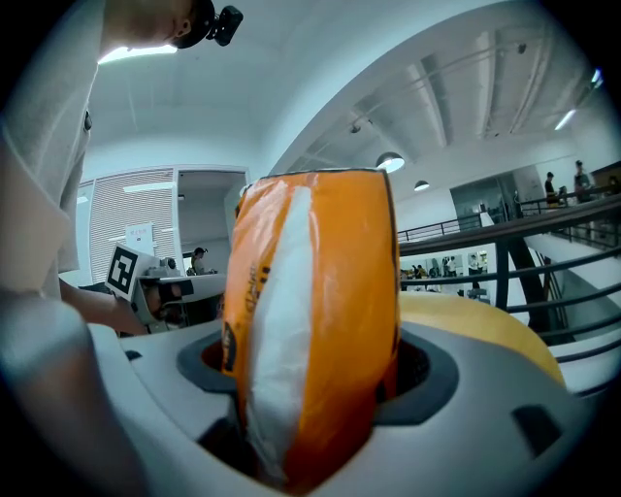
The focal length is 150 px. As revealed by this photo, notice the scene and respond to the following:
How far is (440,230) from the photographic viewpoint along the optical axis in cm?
405.8

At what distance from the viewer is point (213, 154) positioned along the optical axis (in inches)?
60.42

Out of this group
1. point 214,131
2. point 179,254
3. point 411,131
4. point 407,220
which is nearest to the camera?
point 179,254

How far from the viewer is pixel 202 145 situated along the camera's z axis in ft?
4.74

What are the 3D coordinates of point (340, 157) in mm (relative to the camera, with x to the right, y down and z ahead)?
(805, -2416, 3572)

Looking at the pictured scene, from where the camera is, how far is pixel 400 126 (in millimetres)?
2537

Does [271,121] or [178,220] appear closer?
[178,220]

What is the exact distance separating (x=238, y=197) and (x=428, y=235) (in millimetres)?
5824

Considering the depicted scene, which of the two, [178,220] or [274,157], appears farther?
[274,157]

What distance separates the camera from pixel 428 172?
3811mm

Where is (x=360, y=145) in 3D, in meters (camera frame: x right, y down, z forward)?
(1.258, -2.558, 3.145)

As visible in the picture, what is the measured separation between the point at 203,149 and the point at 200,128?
397mm

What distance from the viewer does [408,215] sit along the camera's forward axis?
4.79 meters

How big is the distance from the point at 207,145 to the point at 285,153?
3.868 feet

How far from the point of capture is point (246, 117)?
183.0 cm

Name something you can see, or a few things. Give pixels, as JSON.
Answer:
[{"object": "packet", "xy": [311, 290]}]

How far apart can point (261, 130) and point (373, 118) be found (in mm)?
2264

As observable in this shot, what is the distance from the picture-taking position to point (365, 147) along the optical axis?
10.670ft
